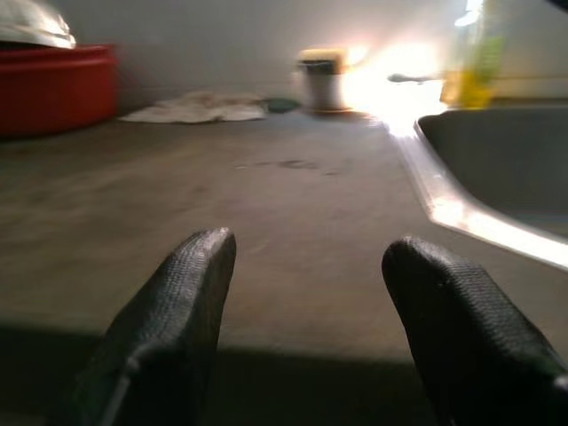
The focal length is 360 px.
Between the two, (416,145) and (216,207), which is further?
(416,145)

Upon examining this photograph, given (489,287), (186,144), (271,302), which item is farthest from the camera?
(186,144)

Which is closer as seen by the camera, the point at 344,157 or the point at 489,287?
the point at 489,287

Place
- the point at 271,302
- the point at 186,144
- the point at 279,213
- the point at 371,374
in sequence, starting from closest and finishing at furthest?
the point at 371,374
the point at 271,302
the point at 279,213
the point at 186,144

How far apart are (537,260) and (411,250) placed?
0.128 m

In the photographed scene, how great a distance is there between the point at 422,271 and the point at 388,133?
1.220ft

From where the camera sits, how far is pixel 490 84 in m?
0.538

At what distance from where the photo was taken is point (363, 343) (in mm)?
134

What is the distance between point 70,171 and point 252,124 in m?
0.234

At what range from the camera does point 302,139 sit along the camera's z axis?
417 millimetres

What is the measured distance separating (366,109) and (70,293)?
1.581 feet

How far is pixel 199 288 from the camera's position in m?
0.068

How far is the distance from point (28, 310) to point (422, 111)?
52.2 cm

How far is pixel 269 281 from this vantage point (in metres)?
0.171

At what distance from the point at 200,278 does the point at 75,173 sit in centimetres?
33.1

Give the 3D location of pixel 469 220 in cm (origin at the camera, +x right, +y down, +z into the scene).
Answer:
(11.0, 0.6, 21.7)

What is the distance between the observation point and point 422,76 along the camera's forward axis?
1.985 ft

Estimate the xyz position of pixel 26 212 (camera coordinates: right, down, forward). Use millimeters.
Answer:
(-192, 1, 260)

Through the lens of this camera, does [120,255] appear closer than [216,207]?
Yes

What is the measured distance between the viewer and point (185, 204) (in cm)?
26.0

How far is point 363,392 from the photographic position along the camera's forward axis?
13.6 centimetres

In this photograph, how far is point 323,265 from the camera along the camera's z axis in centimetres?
18.0

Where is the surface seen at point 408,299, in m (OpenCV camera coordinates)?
(0.030, 0.022, 0.089)
